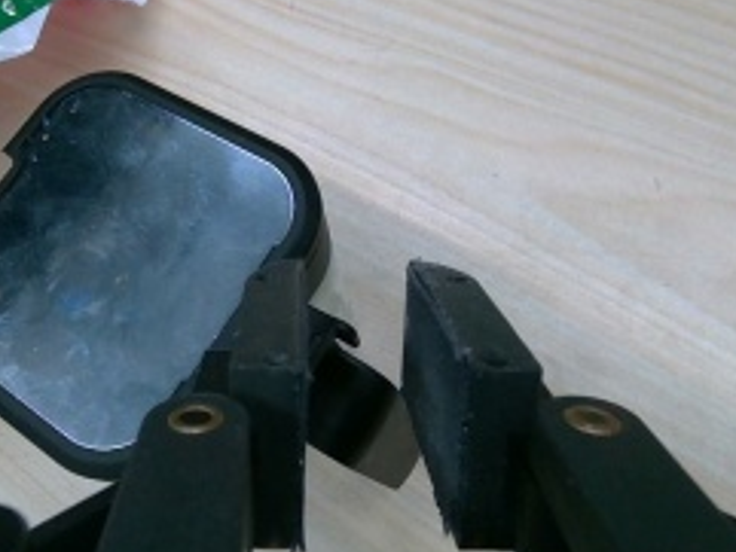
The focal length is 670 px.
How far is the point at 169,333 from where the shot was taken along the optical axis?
0.403 feet

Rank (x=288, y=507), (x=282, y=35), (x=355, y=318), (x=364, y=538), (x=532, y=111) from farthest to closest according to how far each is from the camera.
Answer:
(x=282, y=35), (x=532, y=111), (x=355, y=318), (x=364, y=538), (x=288, y=507)

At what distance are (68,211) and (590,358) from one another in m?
0.148

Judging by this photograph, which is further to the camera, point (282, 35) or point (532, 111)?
point (282, 35)

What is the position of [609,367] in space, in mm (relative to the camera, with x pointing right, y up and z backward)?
(69, -26, -199)

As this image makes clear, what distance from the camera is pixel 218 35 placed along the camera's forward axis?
0.255 metres

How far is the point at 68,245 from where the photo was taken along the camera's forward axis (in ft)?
0.424

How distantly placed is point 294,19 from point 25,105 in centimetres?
11.2

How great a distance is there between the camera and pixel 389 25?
0.816 feet

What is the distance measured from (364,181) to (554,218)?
6.2 centimetres

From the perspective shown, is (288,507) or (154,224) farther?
(154,224)

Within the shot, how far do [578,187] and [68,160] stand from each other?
0.155 m

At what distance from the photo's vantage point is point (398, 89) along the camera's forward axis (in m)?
0.238

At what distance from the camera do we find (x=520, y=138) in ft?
0.746

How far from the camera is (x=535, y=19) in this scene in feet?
0.801

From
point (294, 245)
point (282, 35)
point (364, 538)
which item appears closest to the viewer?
point (294, 245)

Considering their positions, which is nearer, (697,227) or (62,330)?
(62,330)

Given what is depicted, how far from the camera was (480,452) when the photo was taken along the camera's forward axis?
0.076 metres

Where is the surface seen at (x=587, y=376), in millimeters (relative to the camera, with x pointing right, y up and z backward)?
(62, -29, -199)

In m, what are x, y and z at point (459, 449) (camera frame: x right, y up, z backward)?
(0.010, -0.020, -0.077)

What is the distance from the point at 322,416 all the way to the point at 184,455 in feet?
0.193

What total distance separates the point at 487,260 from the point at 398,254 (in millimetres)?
28

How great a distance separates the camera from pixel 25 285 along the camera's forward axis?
128 millimetres
